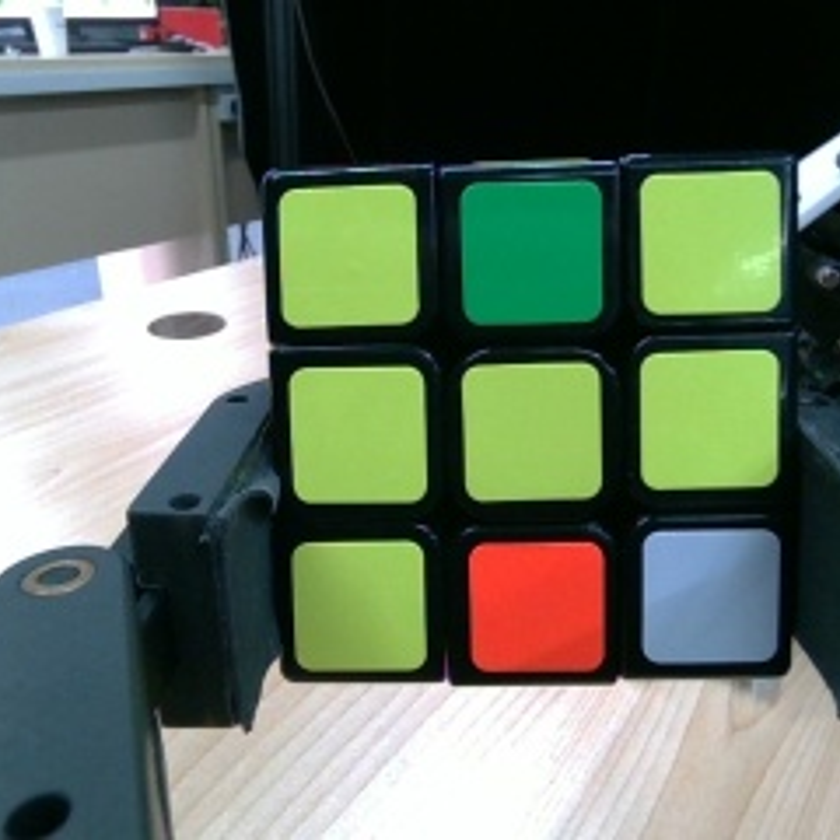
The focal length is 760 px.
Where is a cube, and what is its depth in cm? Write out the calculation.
Pixel: (533, 421)
Edge pixels: (274, 427), (791, 413)
Apparent size = sqrt((791 - 274)^2 + (427 - 413)^2) = 517 px
True size: about 5.9 cm
Distance = focal length * true size / apparent size = 760 * 5.9 / 517 = 8.7 cm
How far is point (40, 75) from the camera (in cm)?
143.8
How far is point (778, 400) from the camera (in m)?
0.085
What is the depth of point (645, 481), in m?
0.086
